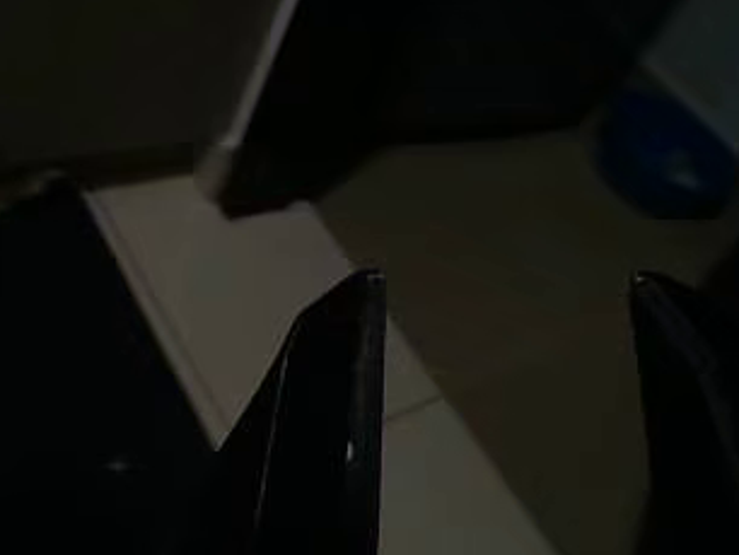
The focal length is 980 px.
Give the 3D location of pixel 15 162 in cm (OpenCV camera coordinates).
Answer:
(-35.9, -11.8, 100.2)

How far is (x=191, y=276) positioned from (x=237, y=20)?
28.6 centimetres

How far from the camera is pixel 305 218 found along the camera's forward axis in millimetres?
1214

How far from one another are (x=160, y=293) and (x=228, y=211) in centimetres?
15.3

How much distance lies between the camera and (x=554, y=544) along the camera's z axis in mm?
1026

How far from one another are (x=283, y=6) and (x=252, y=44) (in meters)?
0.06

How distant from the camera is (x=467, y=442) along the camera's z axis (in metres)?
1.07

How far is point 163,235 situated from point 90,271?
99 millimetres

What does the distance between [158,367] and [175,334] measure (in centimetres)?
4.5

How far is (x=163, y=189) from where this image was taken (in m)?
1.16

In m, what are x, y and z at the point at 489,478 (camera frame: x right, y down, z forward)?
(0.126, 0.210, 1.048)

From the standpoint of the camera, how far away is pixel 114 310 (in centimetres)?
102.5

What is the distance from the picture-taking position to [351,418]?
0.08 meters

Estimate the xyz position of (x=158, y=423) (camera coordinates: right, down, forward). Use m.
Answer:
(-0.200, 0.137, 0.958)

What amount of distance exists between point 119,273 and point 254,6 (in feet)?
1.04

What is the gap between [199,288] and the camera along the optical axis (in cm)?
108.2

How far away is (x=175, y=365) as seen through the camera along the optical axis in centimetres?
100.5

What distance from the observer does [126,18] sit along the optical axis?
0.92 meters

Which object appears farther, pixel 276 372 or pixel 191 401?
pixel 191 401
